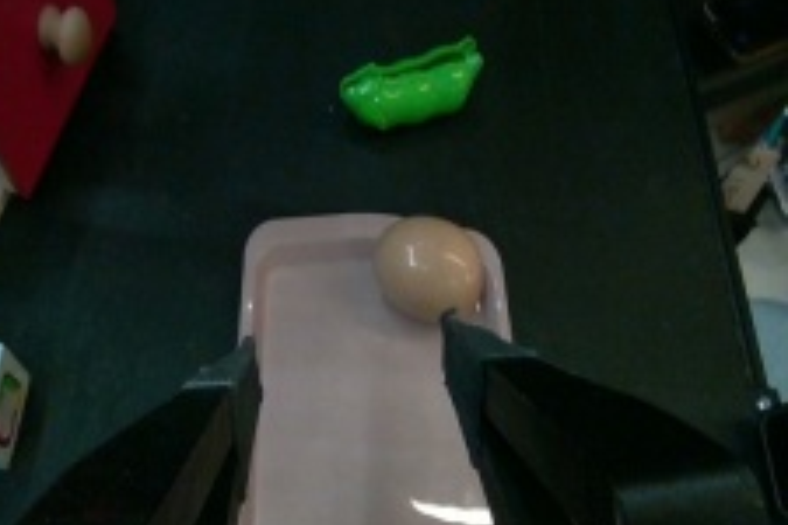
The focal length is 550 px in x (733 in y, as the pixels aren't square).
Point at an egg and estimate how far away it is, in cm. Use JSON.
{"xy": [425, 267], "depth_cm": 28.7}
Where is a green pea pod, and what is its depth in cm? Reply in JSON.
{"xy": [436, 85], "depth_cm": 35.0}
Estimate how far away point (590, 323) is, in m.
0.32
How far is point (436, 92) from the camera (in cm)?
35.1
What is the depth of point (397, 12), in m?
0.40
